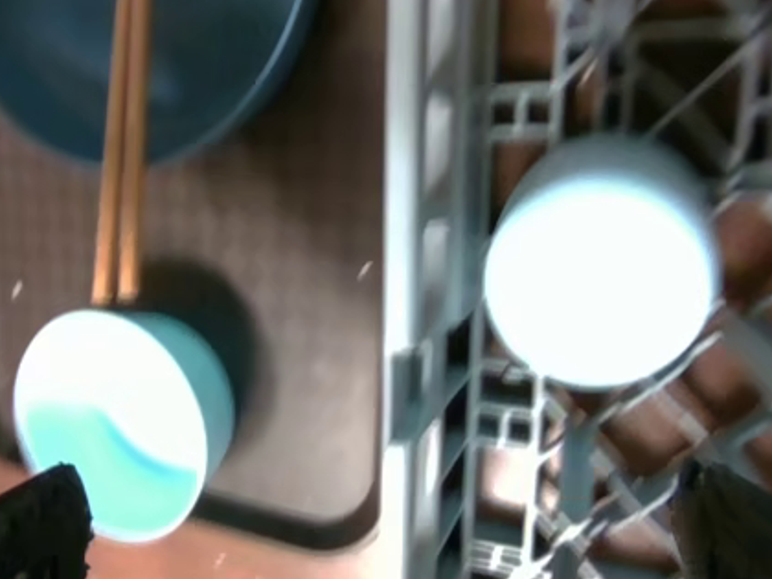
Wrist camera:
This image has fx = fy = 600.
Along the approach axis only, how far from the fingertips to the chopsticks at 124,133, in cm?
19.5 centimeters.
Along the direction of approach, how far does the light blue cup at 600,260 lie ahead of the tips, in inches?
2.5 inches.
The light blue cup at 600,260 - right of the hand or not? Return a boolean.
True
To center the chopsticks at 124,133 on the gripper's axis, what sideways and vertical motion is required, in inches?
Left by 4.3 inches / up by 1.1 inches.
